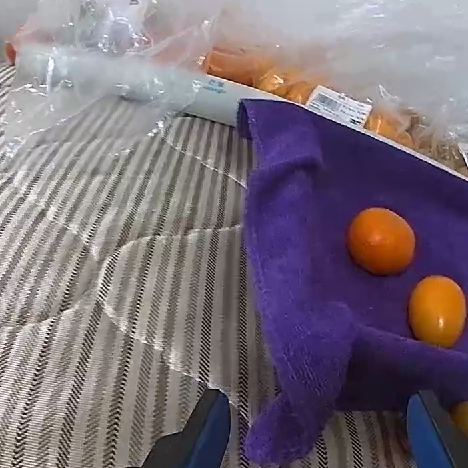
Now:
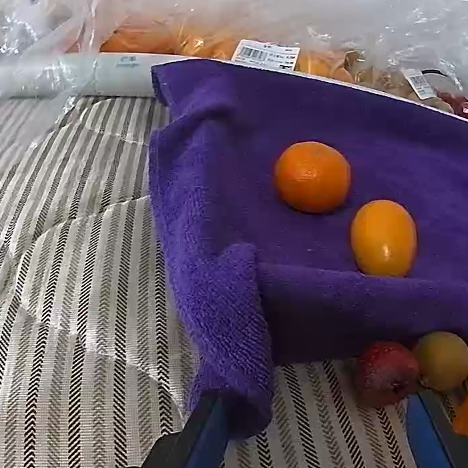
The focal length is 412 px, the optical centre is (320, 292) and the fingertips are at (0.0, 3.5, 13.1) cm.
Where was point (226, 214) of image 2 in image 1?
[309, 265]
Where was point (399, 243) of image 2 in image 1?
[452, 317]
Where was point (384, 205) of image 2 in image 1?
[443, 281]
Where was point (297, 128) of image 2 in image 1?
[364, 187]
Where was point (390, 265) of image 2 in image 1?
[443, 336]
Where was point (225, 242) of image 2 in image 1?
[316, 295]
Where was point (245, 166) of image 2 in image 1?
[322, 219]
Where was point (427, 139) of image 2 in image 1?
out of view
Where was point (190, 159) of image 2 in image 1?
[283, 206]
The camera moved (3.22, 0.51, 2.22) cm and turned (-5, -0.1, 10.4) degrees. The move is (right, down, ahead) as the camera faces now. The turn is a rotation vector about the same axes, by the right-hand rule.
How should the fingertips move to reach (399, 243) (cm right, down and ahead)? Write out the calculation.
Match in image 1: (452, 317)
Lens distortion: too large to triangulate
Depth ~ 17.8 cm
Right of the camera = (x - centre x) * depth / focal length = (399 - 320) * 17.8 / 412 = 3.4 cm
Down from the camera = (y - centre y) * depth / focal length = (243 - 292) * 17.8 / 412 = -2.1 cm
Offset = (right, down, depth) - fingertips = (3.4, -2.1, 17.8) - (0.0, 3.5, 13.1) = (3.4, -5.6, 4.7) cm
Between the fingers? no
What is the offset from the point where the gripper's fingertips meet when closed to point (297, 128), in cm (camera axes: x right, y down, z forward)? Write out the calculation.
Match in image 1: (364, 187)
Lens distortion: too large to triangulate
Depth ~ 26.8 cm
Right of the camera ~ -1.6 cm
Down from the camera ~ -11.3 cm
Offset = (right, down, depth) - fingertips = (-1.6, -11.3, 26.8) - (0.0, 3.5, 13.1) = (-1.6, -14.8, 13.7) cm
Between the fingers? no
